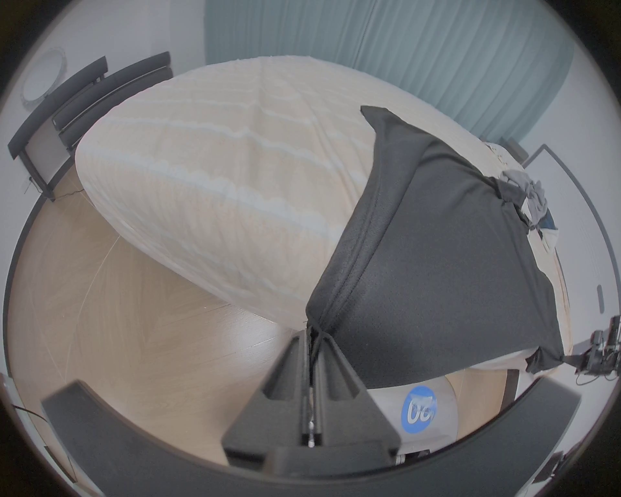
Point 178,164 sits 128 mm from the camera.
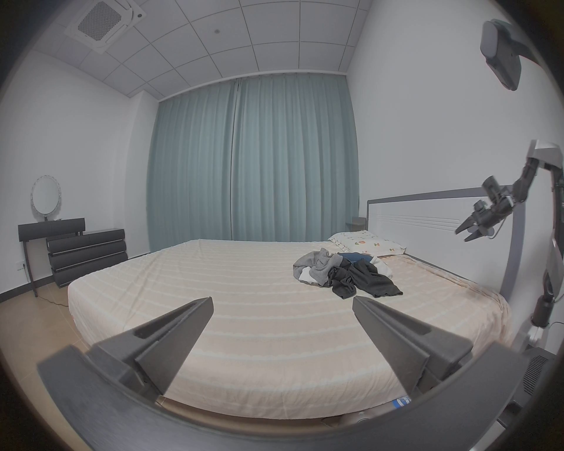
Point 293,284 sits 671 mm from the camera.
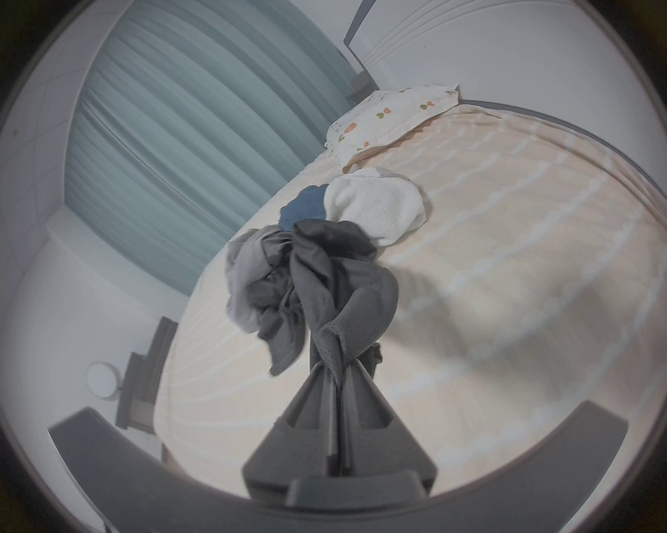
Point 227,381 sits 342 mm from the camera.
